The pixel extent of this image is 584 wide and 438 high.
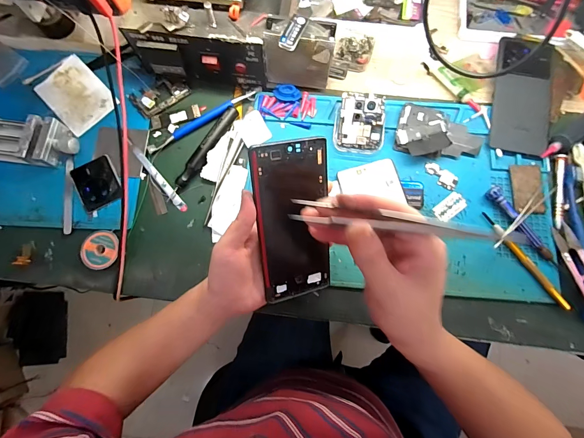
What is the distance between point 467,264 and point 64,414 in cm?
45.3

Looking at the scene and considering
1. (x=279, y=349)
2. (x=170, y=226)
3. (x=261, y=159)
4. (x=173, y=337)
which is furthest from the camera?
(x=279, y=349)

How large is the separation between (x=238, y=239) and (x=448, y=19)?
446 millimetres

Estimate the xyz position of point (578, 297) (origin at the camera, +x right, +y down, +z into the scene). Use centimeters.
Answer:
(32.2, 8.9, 35.3)

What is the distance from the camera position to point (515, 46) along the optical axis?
425mm

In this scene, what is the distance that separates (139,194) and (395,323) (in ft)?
1.112

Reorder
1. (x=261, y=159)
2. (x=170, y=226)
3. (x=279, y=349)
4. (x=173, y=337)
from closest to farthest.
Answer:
(x=261, y=159)
(x=173, y=337)
(x=170, y=226)
(x=279, y=349)

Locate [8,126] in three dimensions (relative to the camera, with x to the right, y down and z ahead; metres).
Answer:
(-0.383, -0.125, 0.424)

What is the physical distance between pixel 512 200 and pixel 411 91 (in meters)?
0.191

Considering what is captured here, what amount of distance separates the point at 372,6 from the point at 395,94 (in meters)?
0.142

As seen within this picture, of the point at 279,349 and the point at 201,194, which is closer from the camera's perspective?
the point at 201,194

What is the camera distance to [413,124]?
15.99 inches

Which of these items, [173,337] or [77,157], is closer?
[173,337]

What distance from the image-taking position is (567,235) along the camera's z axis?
371 mm

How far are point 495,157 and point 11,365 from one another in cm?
149.9

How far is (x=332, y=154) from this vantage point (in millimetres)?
407

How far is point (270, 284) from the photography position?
1.058 feet

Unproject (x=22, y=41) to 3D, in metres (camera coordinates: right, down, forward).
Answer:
(-0.374, -0.247, 0.436)

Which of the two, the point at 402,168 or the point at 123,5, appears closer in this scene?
the point at 123,5

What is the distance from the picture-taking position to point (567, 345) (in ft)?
1.153

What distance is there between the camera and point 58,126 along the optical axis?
398mm

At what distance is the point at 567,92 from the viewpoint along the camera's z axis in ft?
1.367

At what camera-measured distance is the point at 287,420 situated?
0.329 meters
